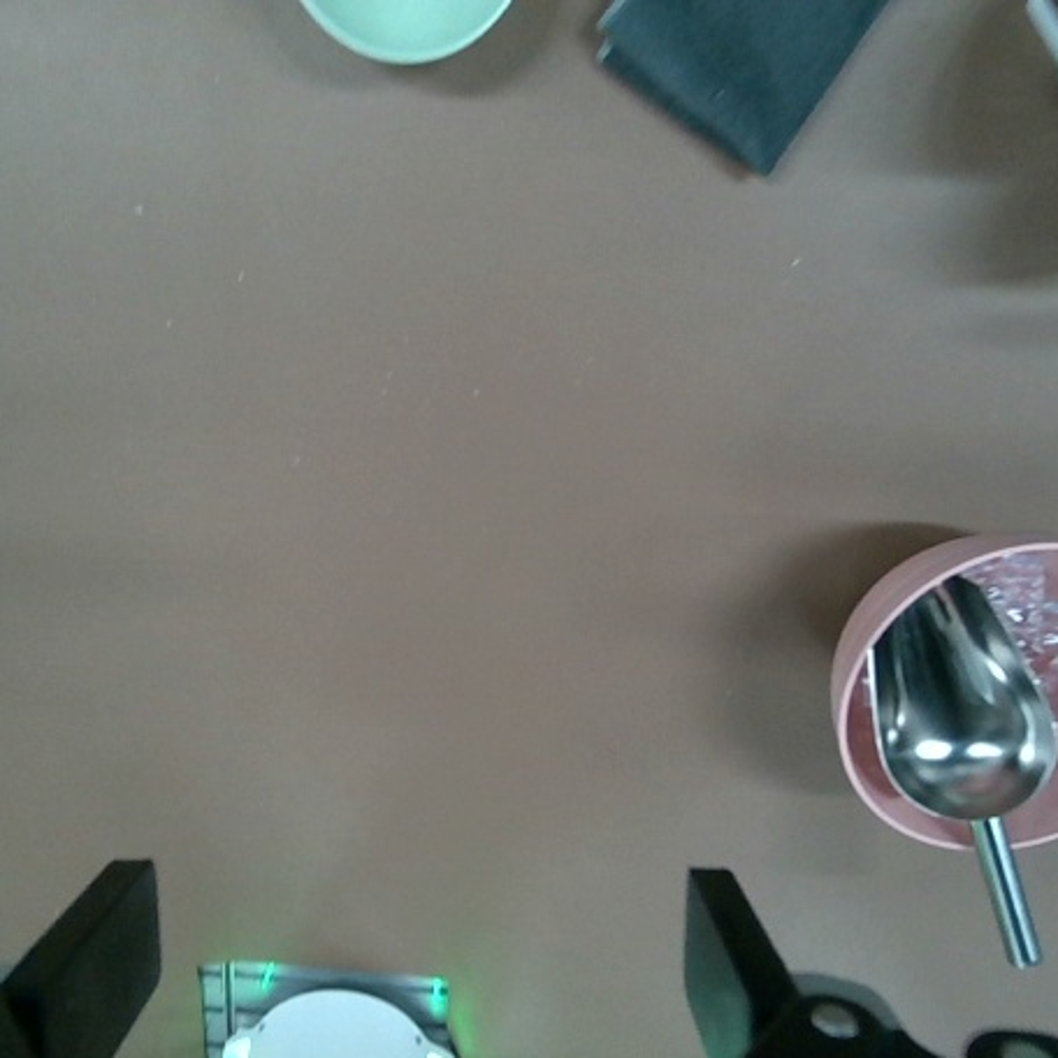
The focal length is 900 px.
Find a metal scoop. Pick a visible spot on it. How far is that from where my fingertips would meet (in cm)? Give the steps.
Where the fingertips would meet: pixel (429, 887), depth ≈ 16.4 cm
Metal scoop: pixel (1010, 697), depth ≈ 51.1 cm
Ahead = object depth - fingertip depth = 51.1 - 16.4 = 34.7 cm
Right of the fingertips ≈ 31.0 cm
Down from the fingertips ≈ 1.9 cm
Distance = √(ahead² + right² + down²) = √(34.7² + 31.0² + 1.9²) = 46.6 cm
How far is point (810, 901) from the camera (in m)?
0.67
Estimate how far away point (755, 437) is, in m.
0.54
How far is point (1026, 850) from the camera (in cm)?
64.9
